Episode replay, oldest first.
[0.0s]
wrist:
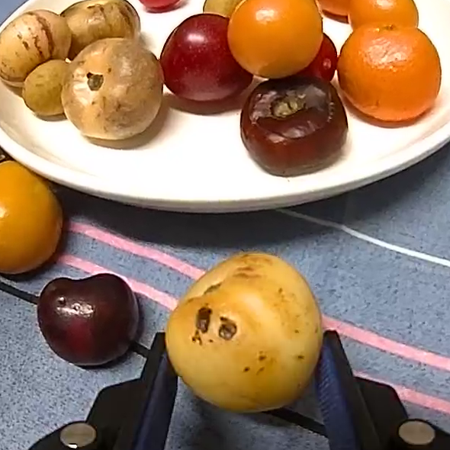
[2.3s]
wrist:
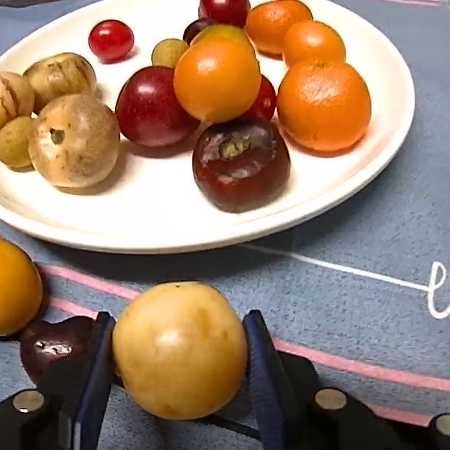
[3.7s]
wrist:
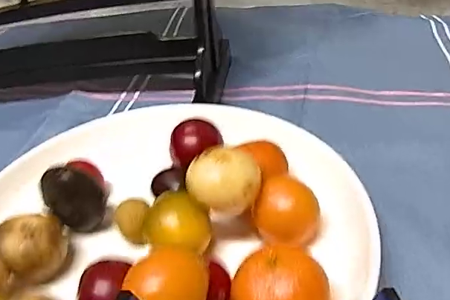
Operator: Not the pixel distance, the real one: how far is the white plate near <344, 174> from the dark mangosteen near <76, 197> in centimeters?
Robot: 15.7 cm.
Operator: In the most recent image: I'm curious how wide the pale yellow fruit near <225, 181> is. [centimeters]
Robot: 3.7 cm.
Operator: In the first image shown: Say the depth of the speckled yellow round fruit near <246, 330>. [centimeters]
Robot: 9.8 cm.
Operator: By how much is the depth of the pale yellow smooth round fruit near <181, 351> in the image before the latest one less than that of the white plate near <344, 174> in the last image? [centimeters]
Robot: 16.6 cm.
